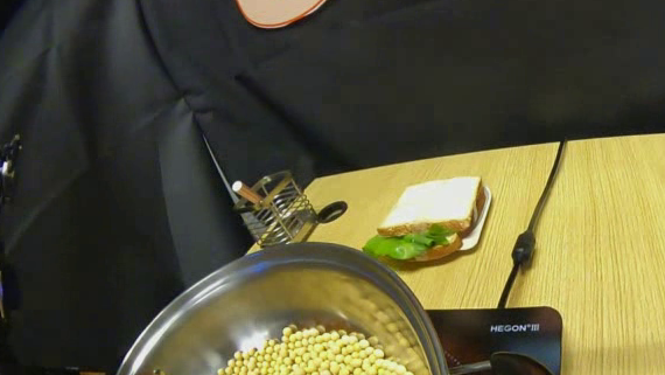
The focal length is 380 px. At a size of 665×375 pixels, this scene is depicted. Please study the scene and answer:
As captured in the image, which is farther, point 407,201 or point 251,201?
point 251,201

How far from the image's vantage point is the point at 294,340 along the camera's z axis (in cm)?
23.7

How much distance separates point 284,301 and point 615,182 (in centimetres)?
39.0

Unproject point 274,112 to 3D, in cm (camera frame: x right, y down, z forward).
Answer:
(-13.4, -17.8, 78.7)

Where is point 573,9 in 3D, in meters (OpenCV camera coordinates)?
(0.313, -0.321, 0.416)

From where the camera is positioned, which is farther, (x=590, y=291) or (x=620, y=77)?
(x=620, y=77)

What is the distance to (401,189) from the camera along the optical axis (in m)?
0.555

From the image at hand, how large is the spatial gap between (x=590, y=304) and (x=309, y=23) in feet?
2.163

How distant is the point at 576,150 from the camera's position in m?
0.451

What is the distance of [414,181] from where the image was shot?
56.5 cm

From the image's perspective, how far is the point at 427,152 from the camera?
67.6cm

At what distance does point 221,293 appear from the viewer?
9.92 inches

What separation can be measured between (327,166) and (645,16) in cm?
67.7

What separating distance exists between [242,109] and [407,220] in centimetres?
54.8

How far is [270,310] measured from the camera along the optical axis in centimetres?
24.8

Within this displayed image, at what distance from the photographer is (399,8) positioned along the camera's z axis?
55.1 cm

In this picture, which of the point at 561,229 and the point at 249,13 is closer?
the point at 561,229
